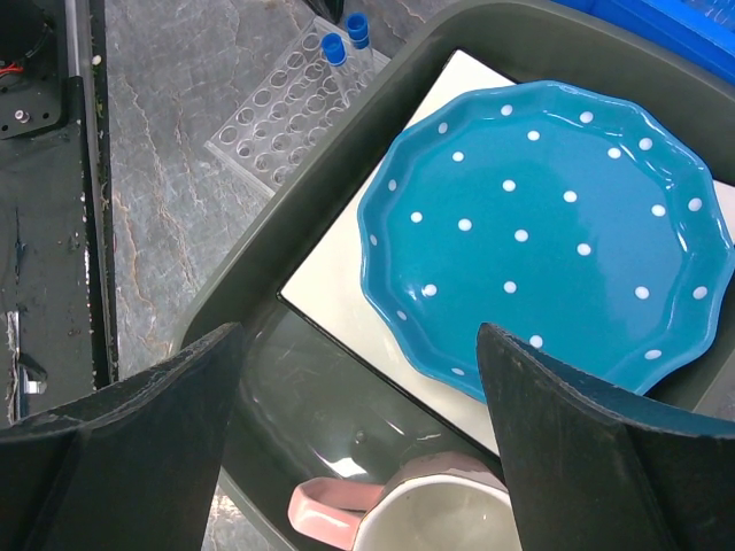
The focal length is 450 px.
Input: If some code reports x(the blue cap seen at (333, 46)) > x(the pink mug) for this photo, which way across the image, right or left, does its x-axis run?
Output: Left.
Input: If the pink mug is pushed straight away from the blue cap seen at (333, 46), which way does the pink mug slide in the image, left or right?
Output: Right.
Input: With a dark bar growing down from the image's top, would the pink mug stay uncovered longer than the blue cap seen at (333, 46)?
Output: Yes.
